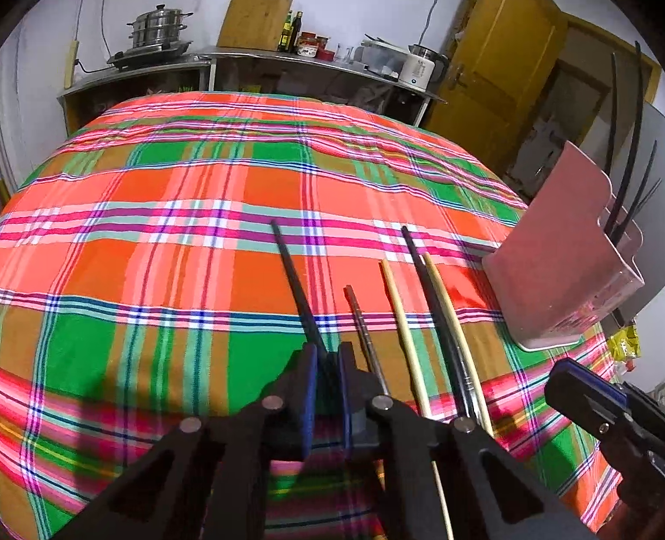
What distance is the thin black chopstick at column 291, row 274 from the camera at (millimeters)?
150 millimeters
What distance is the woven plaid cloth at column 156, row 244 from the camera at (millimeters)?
133 millimeters
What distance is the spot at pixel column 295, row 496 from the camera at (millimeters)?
80 millimeters
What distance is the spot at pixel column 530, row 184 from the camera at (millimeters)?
2851 millimeters
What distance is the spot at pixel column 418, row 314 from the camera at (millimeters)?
157 millimeters
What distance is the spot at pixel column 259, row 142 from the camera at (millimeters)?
228 millimeters
